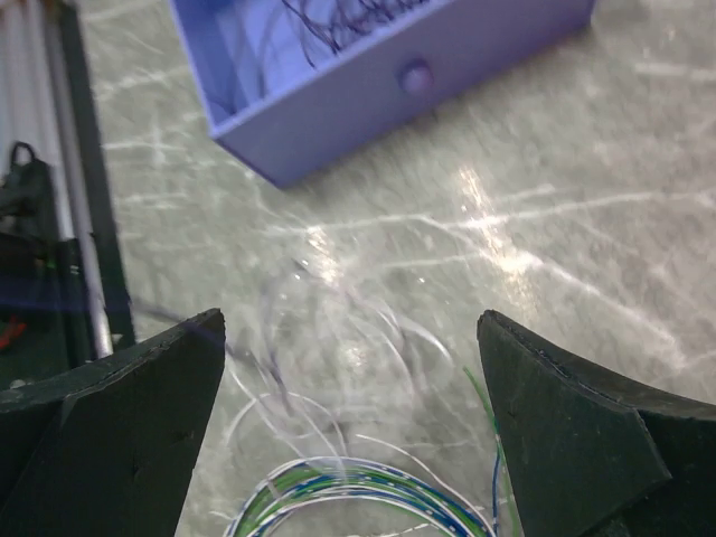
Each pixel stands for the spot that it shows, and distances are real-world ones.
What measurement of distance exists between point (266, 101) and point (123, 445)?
0.608ft

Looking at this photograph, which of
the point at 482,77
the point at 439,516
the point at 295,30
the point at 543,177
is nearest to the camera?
the point at 439,516

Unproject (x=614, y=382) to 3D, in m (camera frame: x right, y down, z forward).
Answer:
(0.048, 0.023, 0.085)

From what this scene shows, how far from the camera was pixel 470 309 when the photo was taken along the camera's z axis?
251mm

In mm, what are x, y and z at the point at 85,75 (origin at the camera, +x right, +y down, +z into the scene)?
(-252, -171, 389)

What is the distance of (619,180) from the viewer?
0.242m

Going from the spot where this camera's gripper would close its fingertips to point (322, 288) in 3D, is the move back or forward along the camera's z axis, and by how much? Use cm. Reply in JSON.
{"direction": "forward", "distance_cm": 13.0}

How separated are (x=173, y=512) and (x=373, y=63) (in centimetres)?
21.2

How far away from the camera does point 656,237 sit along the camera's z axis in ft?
0.757

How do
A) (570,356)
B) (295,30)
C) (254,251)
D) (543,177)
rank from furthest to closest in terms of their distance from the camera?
(295,30) > (254,251) > (543,177) > (570,356)

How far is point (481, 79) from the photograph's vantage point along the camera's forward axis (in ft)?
0.908

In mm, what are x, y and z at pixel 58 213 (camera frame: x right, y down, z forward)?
(-253, -44, 357)

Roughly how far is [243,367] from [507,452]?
8.05 inches

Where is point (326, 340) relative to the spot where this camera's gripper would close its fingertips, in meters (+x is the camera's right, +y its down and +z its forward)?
(-0.020, 0.027, 0.122)

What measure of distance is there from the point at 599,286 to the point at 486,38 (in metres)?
0.150

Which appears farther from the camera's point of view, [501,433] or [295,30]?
[295,30]

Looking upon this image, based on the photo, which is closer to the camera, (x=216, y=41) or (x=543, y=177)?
(x=543, y=177)

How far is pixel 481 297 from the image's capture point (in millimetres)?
250

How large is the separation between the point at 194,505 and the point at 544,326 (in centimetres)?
23.9

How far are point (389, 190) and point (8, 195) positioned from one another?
0.323 metres

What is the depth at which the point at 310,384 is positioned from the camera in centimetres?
26.9

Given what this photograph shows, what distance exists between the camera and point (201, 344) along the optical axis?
12.5 cm

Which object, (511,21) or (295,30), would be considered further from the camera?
(295,30)

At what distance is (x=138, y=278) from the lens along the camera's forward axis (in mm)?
323

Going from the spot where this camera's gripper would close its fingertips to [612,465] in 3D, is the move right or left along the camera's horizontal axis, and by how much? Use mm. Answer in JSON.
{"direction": "right", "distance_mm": 43}

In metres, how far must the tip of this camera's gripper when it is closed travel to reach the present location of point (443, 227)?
0.133

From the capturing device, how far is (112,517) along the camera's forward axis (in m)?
0.083
